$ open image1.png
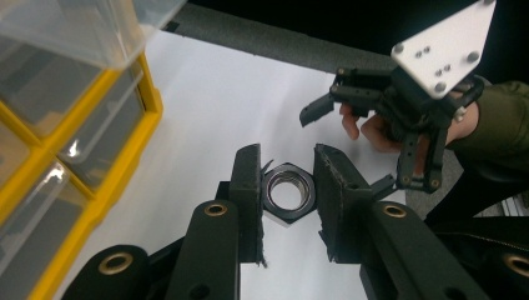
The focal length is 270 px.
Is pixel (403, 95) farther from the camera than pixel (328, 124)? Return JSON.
{"result": false}
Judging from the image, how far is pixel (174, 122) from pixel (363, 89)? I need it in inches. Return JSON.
{"result_in": 9.4}
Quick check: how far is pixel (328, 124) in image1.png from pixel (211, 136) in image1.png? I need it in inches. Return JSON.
{"result_in": 6.6}
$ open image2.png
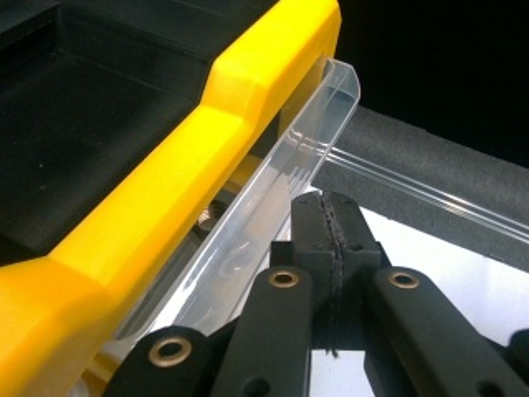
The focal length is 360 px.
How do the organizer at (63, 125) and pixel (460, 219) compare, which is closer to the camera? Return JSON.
{"result": "organizer at (63, 125)"}
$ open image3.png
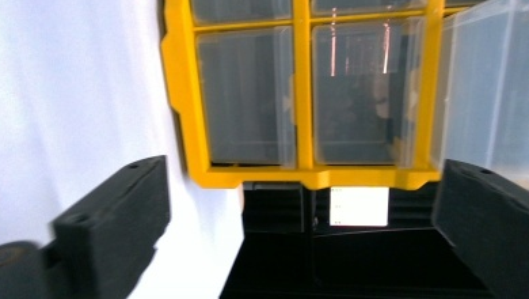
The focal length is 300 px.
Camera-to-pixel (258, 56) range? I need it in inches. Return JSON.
{"result_in": 9.3}
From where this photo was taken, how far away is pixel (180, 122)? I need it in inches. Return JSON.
{"result_in": 10.6}
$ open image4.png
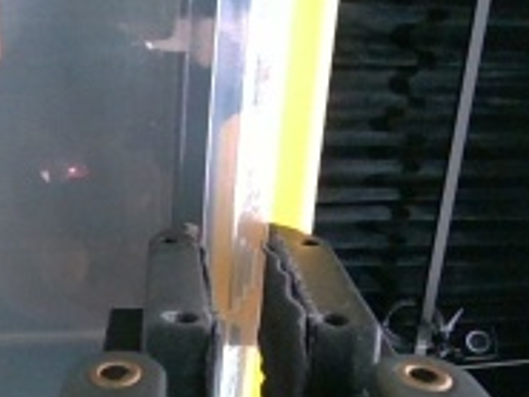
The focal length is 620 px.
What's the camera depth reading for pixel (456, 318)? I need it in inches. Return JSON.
{"result_in": 91.9}
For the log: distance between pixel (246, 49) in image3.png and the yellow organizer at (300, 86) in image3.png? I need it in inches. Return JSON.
{"result_in": 2.1}
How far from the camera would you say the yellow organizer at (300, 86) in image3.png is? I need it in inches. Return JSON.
{"result_in": 9.2}
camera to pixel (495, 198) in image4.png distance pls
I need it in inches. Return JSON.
{"result_in": 93.0}
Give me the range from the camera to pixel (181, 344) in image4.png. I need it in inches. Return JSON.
{"result_in": 3.0}
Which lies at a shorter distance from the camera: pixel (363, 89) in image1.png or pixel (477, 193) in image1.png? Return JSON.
{"result": "pixel (363, 89) in image1.png"}
